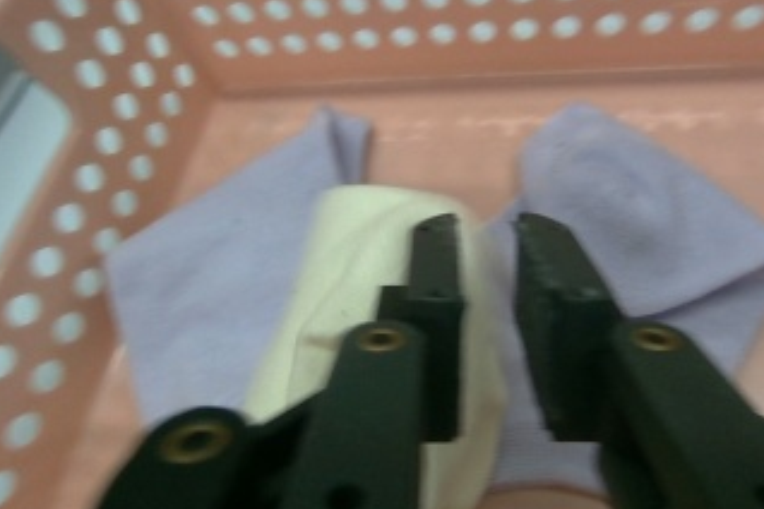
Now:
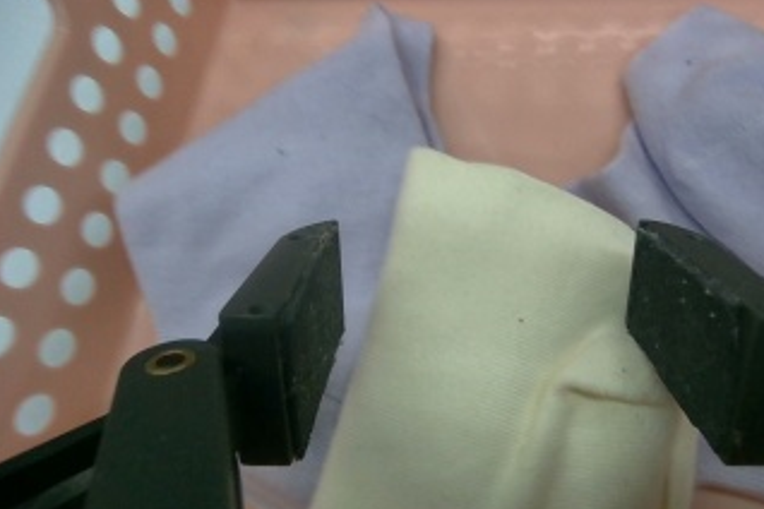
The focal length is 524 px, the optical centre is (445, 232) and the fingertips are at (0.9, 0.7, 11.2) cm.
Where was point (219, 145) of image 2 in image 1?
[191, 215]
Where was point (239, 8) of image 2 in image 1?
[221, 109]
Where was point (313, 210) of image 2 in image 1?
[259, 268]
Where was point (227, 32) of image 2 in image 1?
[210, 128]
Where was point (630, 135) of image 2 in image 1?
[514, 202]
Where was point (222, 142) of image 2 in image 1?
[193, 214]
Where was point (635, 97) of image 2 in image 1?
[521, 174]
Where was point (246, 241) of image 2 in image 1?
[204, 292]
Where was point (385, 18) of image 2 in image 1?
[328, 113]
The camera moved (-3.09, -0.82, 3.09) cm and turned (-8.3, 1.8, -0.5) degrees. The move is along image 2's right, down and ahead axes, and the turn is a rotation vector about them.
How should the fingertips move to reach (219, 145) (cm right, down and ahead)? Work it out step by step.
Same point in image 1: (191, 215)
Lens distortion: small
Corrected for the turn = (191, 215) rotated by (8.3, -1.8, 0.5) degrees = (167, 135)
Disparity in x = 167 - 219 = -52 px
Pixels from centre = 167 - 445 = -278 px
Depth = (focal length · move right - pixels from centre · move ahead) / disparity = (524 · (-3.09) - (-278) · 3.09) / (-52) = (-1619.16 - (-859.02)) / (-52) = -760.14 / (-52) = 14.6 cm
Right of the camera = (x - centre x) · depth / focal length = (219 - 445) · 14.6 / 524 = -6.3 cm
Down from the camera = (y - centre y) · depth / focal length = (145 - 232) · 14.6 / 524 = -2.4 cm
Offset = (right, down, depth) - fingertips = (-6.3, -2.4, 14.6) - (0.9, 0.7, 11.2) = (-7.2, -3.1, 3.4) cm
Would the fingertips close on that exact spot? no
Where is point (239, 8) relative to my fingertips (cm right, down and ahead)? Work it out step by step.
Same point in image 1: (221, 109)
Lens distortion: small
Corrected for the turn = (221, 109) rotated by (8.3, -1.8, 0.5) degrees = (192, 21)
Disparity in x = 192 - 239 = -47 px
Pixels from centre = 192 - 445 = -253 px
Depth = (focal length · move right - pixels from centre · move ahead) / disparity = (524 · (-3.09) - (-253) · 3.09) / (-47) = (-1619.16 - (-781.77)) / (-47) = -837.39 / (-47) = 17.8 cm
Right of the camera = (x - centre x) · depth / focal length = (239 - 445) · 17.8 / 524 = -7.0 cm
Down from the camera = (y - centre y) · depth / focal length = (8 - 232) · 17.8 / 524 = -7.6 cm
Offset = (right, down, depth) - fingertips = (-7.0, -7.6, 17.8) - (0.9, 0.7, 11.2) = (-7.9, -8.3, 6.6) cm
Would the fingertips close on that exact spot? no
